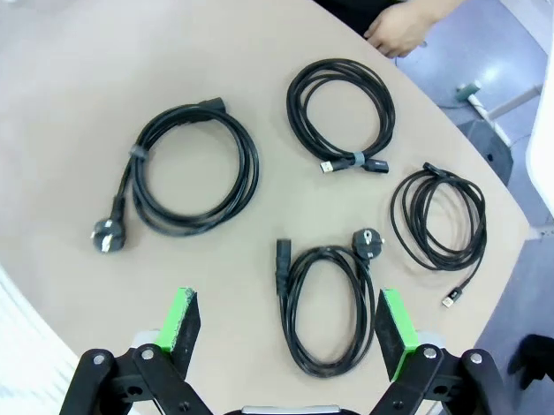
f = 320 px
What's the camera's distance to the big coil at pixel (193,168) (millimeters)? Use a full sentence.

The big coil at pixel (193,168) has a depth from the camera of 363 millimetres.

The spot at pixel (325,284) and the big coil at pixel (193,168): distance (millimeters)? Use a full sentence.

Between the spot at pixel (325,284) and the big coil at pixel (193,168), the distance is 208 millimetres.

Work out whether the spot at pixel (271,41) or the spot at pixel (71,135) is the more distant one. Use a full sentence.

Between the spot at pixel (271,41) and the spot at pixel (71,135), the one lying at greater depth is the spot at pixel (271,41).

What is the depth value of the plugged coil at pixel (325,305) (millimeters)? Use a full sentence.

The range from the camera to the plugged coil at pixel (325,305) is 364 millimetres.

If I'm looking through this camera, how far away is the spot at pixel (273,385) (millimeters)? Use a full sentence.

The spot at pixel (273,385) sits 339 millimetres from the camera.

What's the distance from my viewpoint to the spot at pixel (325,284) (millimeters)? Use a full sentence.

The estimated depth of the spot at pixel (325,284) from the camera is 368 millimetres.

